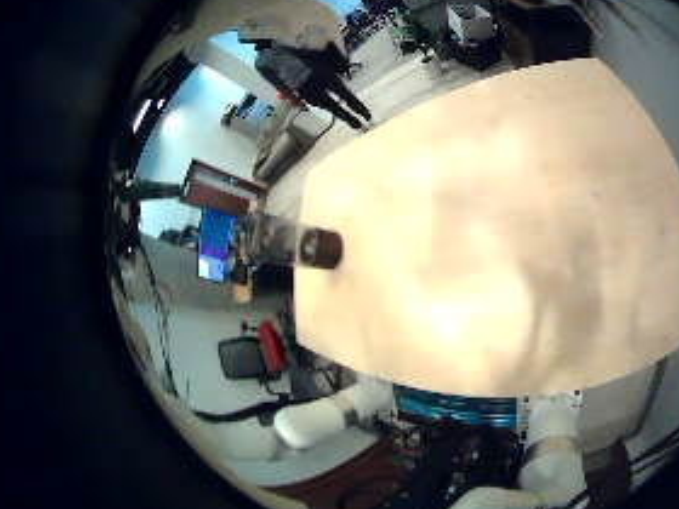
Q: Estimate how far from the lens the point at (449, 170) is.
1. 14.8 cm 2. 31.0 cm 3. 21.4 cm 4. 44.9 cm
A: 2
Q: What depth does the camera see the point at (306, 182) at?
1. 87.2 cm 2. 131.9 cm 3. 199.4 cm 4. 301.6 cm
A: 1
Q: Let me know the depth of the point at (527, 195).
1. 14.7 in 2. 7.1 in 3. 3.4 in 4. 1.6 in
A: 2
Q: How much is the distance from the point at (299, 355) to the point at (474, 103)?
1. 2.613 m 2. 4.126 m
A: 1
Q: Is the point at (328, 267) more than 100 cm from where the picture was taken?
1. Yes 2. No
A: 2
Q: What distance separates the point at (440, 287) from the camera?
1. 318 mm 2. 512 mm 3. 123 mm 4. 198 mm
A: 1
